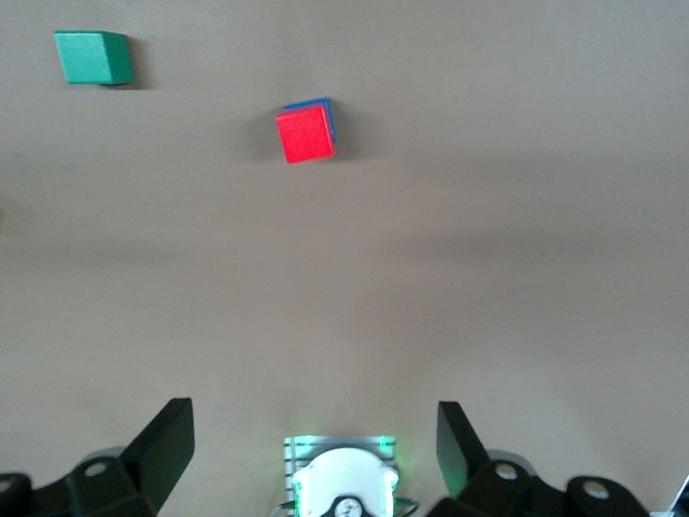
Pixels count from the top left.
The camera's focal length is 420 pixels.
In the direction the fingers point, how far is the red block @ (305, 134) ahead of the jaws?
11.2 in in the pointing direction.
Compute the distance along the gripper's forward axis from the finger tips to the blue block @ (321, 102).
The blue block @ (321, 102): 12.6 in.
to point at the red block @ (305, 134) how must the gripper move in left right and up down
1.2 in left and 6.2 in up, roughly.
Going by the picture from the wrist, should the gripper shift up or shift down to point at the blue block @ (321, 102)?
Direction: up.
